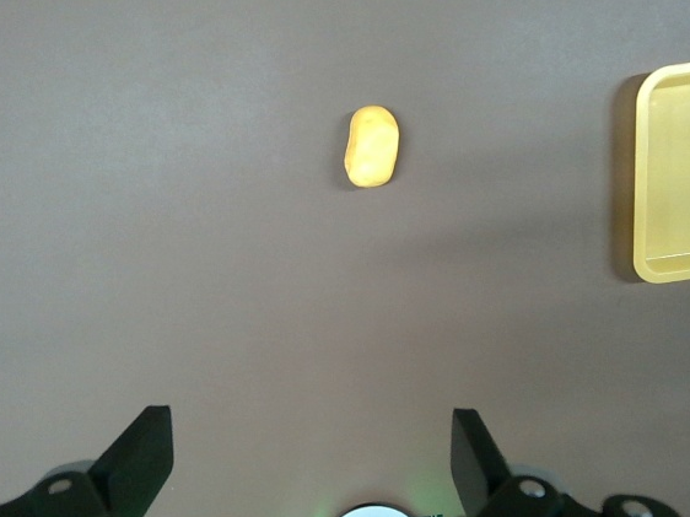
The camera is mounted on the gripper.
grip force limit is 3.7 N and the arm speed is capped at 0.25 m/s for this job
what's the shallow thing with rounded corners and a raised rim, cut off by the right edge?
a tray or bin
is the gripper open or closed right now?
it's open
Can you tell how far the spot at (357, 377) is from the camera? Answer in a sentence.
The range from the camera to the spot at (357, 377) is 65.3 cm.
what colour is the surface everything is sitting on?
the surface is grey.
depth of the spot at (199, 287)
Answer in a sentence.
In camera coordinates, the spot at (199, 287) has a depth of 62.2 cm.
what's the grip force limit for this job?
the grip force limit is 3.7 N.
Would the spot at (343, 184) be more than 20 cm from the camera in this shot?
yep
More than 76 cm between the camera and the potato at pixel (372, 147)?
nope
